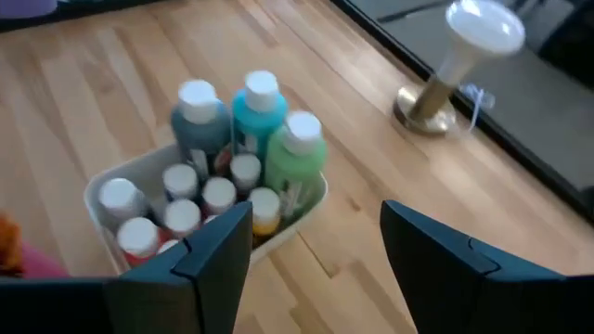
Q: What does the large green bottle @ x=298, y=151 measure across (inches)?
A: 1.8 inches or so.
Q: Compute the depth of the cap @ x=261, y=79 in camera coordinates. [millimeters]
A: Somewhere near 249 millimeters.
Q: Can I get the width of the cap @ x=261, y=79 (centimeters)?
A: That'd be about 2.6 centimeters.
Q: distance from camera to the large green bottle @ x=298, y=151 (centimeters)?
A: Around 23.5 centimeters.
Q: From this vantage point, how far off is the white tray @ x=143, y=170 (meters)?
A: I'd estimate 0.302 meters.
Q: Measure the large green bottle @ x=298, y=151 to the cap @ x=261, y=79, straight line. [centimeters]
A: My estimate is 6.9 centimeters.
